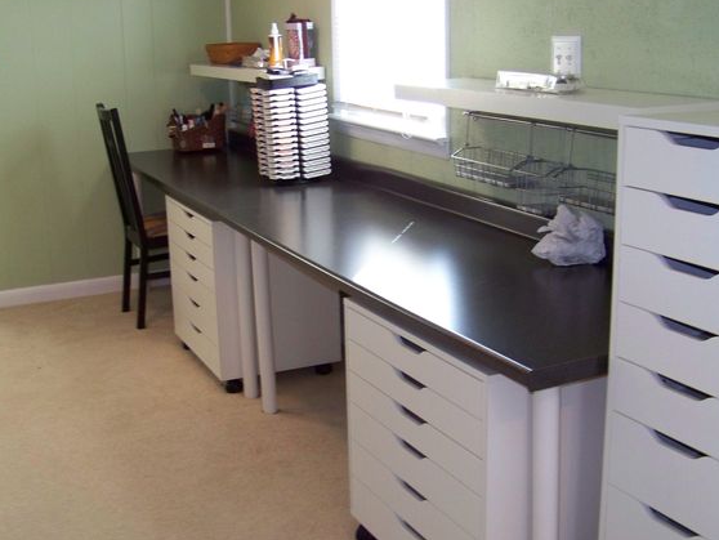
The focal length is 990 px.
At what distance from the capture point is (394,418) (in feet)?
8.06

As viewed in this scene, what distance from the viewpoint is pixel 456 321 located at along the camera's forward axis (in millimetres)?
2159

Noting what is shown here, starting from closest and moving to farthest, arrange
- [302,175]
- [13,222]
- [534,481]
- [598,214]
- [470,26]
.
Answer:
[534,481] < [598,214] < [470,26] < [302,175] < [13,222]

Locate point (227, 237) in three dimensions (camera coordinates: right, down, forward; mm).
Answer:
(-496, -120, 3719)

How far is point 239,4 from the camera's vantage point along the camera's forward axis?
5181 millimetres

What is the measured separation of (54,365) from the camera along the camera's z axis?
14.1 feet

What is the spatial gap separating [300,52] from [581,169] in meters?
1.90

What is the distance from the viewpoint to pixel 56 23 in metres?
4.95

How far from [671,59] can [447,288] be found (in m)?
0.76

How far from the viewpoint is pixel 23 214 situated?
16.6 feet

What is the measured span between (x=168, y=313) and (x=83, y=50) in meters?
1.40

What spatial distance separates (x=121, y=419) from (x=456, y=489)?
73.5 inches

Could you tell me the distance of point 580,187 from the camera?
2.65 m

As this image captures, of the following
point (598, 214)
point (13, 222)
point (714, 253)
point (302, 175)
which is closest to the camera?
point (714, 253)

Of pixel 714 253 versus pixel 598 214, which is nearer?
pixel 714 253

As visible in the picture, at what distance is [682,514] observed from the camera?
1811 millimetres

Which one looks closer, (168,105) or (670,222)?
(670,222)

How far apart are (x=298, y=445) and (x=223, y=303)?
679 mm

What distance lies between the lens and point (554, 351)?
1.96 meters

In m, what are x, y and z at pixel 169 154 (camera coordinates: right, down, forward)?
(-0.96, -0.59, 5.03)

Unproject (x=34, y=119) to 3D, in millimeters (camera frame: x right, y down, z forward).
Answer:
(-1630, -754, 5001)

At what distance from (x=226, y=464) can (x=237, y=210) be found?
2.91ft

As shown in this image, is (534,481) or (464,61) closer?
(534,481)
